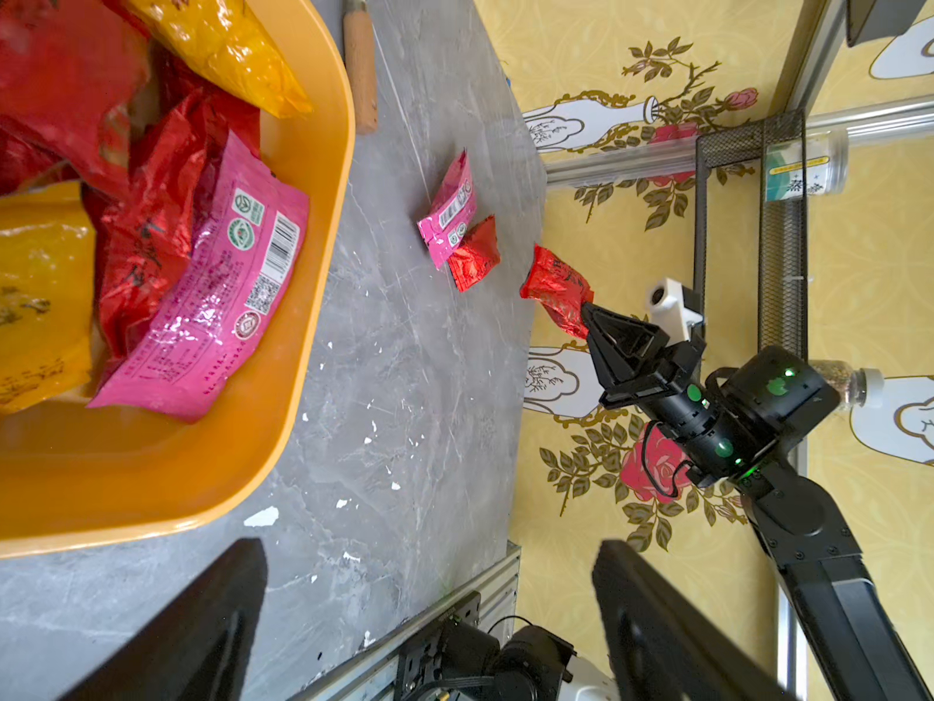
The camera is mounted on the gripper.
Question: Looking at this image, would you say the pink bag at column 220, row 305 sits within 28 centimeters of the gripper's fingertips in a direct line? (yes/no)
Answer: yes

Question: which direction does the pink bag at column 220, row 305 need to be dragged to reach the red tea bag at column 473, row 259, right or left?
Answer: right

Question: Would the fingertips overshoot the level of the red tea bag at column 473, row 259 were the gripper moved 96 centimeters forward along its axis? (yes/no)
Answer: yes

